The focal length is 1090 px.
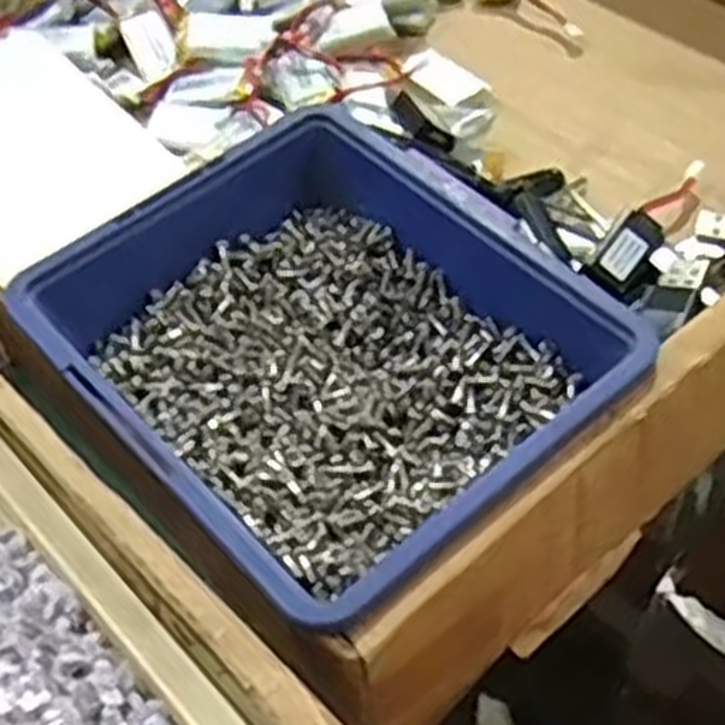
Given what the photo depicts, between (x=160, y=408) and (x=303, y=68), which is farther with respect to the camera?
(x=303, y=68)

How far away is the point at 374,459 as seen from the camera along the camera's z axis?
0.303m

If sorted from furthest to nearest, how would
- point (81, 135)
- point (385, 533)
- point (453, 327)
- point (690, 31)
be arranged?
point (690, 31)
point (81, 135)
point (453, 327)
point (385, 533)

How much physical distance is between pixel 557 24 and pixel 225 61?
14.4cm

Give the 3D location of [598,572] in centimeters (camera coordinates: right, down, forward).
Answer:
(6.7, 5.9, 31.1)

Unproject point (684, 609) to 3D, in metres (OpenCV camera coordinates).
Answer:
(0.205, 0.157, 0.702)

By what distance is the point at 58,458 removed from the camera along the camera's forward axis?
275mm

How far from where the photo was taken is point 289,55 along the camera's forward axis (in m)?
0.440

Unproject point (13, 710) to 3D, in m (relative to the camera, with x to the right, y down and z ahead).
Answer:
(-0.087, 0.086, 0.270)

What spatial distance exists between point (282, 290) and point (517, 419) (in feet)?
0.279

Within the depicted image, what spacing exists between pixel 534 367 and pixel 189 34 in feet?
0.780

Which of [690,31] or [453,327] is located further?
[690,31]

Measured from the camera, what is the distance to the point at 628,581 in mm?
984

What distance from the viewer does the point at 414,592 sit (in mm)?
246

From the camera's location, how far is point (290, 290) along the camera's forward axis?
0.334 meters

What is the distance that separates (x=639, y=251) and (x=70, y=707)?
0.215 m

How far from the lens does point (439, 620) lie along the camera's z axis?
0.253 meters

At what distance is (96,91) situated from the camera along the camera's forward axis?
434 millimetres

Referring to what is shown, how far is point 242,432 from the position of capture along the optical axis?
30.3cm

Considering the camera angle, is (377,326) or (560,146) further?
(560,146)

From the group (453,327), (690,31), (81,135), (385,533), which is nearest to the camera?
(385,533)

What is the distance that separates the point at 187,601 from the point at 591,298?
13.2 cm
